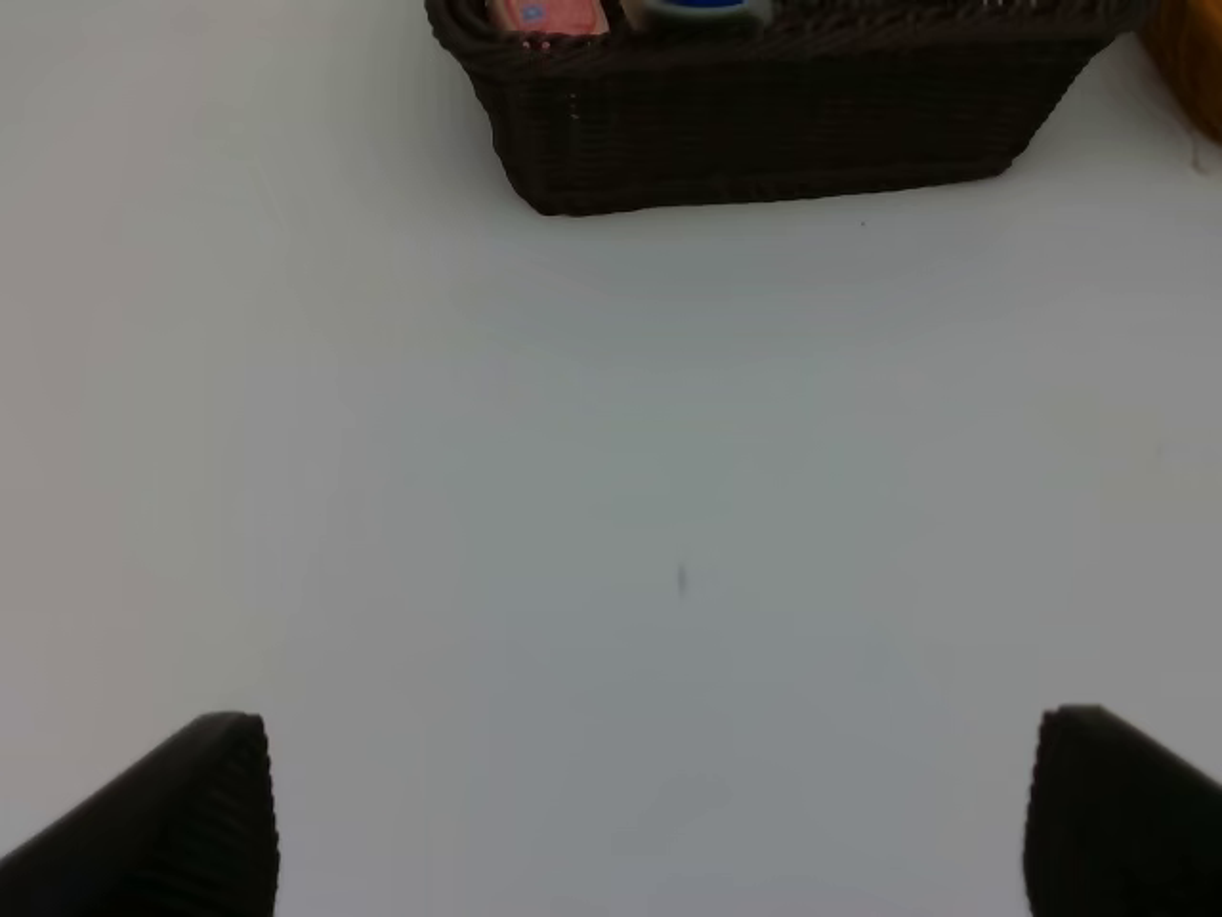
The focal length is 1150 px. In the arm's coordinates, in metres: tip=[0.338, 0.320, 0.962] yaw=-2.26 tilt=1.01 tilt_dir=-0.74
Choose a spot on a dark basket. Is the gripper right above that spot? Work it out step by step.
Dark basket: at (764, 113)
Where the gripper would land: below the picture
Gap right in the picture ≈ 0.072 m
Gap up in the picture ≈ 0.343 m
Picture right, in the arm's axes = (cos(yaw), sin(yaw)) = (cos(-2.26), sin(-2.26)) = (-0.636, -0.772)
Picture up, in the arm's axes = (-sin(yaw), cos(yaw)) = (0.772, -0.636)
Move = gap right × picture right + gap up × picture up = 0.072 × (-0.636, -0.772) + 0.343 × (0.772, -0.636) = (0.219, -0.274) m
New position = tip + move = (0.338, 0.320) + (0.219, -0.274) = (0.557, 0.046) m
Length of the move = √(0.219² + (-0.274)²) = 0.351 m
Lined up (within 0.02 m)? 0.351 ≥ 0.02, so no
